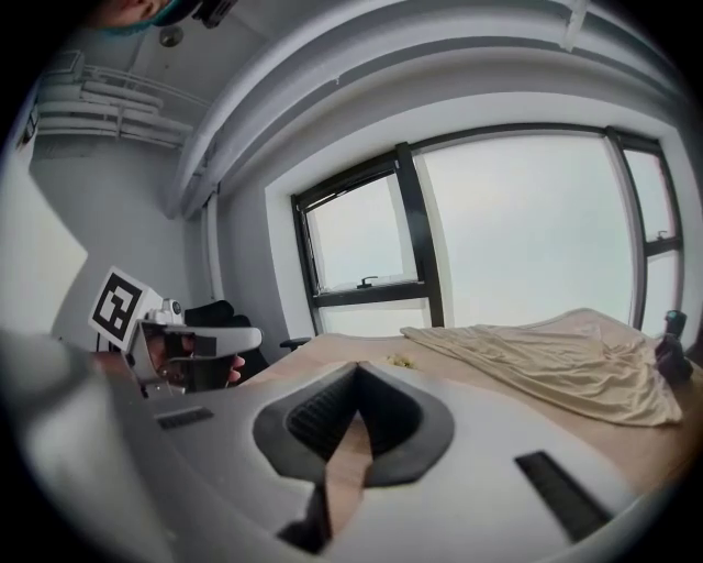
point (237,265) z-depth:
1.302 metres
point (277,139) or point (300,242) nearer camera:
point (277,139)
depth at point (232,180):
1.110 metres
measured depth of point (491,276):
0.815 metres
